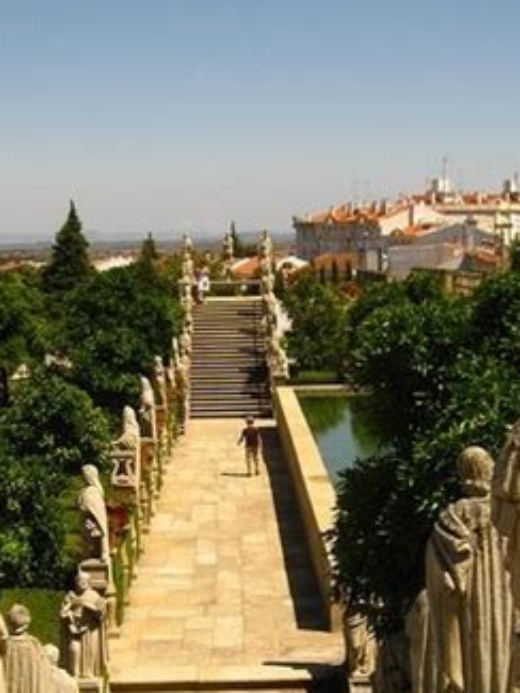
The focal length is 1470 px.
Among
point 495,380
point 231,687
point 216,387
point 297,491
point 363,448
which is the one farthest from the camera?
point 216,387

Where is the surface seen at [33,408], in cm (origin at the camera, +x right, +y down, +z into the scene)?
(-397, 108, 2563)

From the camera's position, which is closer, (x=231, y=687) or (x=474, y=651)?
(x=474, y=651)

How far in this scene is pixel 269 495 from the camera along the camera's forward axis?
96.6 feet

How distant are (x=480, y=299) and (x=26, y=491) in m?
8.73

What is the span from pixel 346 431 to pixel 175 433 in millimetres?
8471

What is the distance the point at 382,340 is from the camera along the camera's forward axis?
1362cm

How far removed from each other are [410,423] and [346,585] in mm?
1637

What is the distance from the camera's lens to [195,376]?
154ft

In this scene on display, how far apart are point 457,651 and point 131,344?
97.9 feet

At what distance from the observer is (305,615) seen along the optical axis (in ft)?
65.4

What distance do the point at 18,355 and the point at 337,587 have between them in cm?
3342

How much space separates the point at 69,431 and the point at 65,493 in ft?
9.69

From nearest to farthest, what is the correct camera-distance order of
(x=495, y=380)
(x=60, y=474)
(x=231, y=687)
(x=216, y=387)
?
(x=495, y=380) → (x=231, y=687) → (x=60, y=474) → (x=216, y=387)

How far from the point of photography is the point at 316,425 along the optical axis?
4623 cm

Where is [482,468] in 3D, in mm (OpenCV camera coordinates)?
(1094, 596, 7171)

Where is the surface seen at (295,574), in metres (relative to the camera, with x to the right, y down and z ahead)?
(0.55, 3.55, 22.66)

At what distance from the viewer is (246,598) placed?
21054 mm

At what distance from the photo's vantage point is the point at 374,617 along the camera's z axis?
13.1m

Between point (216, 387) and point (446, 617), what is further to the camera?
point (216, 387)

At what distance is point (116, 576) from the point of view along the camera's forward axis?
19614 millimetres

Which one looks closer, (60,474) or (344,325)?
(60,474)

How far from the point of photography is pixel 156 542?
25.3m
